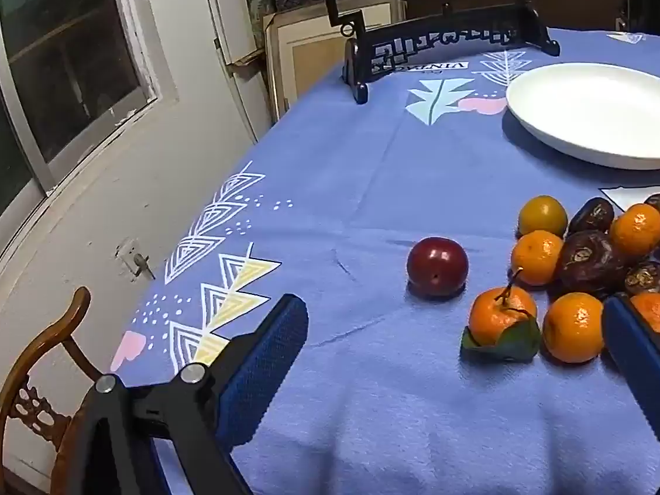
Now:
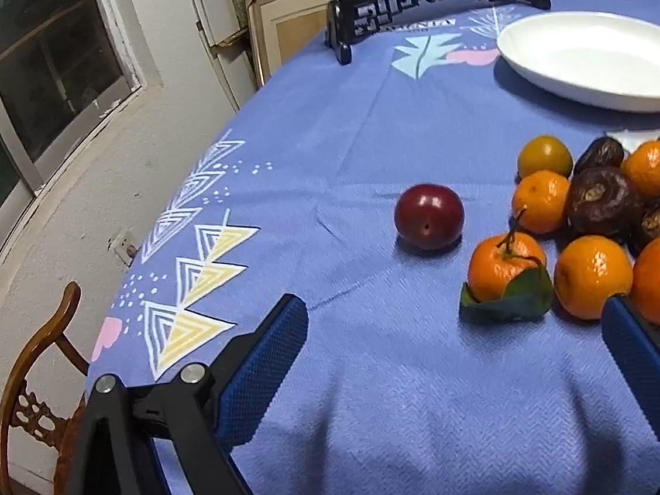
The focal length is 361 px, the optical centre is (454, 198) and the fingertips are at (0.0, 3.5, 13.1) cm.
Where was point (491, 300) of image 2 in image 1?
[488, 344]
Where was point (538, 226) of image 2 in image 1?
[532, 280]
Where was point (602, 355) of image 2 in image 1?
[580, 393]
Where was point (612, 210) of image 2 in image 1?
[596, 272]
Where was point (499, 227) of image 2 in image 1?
[499, 279]
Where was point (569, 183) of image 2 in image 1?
[561, 243]
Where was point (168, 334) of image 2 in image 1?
[193, 354]
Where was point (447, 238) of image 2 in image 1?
[452, 286]
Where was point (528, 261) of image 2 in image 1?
[521, 314]
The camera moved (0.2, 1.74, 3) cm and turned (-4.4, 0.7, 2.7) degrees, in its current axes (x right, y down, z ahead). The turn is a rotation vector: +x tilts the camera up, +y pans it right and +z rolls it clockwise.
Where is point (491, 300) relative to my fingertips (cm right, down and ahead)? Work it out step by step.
Same point in image 1: (488, 344)
Lens distortion: too large to triangulate
Depth ≈ 16.8 cm
Right of the camera ≈ 1.8 cm
Down from the camera ≈ 4.9 cm
Offset = (right, down, depth) - fingertips = (1.8, 4.9, 16.8) - (0.0, 3.5, 13.1) = (1.8, 1.4, 3.7) cm
Between the fingers? no
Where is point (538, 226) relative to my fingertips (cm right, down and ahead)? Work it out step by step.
Same point in image 1: (532, 280)
Lens distortion: too large to triangulate
Depth ≈ 20.7 cm
Right of the camera = (x - centre x) · depth / focal length = (538 - 454) · 20.7 / 361 = 4.8 cm
Down from the camera = (y - centre y) · depth / focal length = (226 - 198) · 20.7 / 361 = 1.6 cm
Offset = (right, down, depth) - fingertips = (4.8, 1.6, 20.7) - (0.0, 3.5, 13.1) = (4.8, -1.9, 7.6) cm
Between the fingers? no
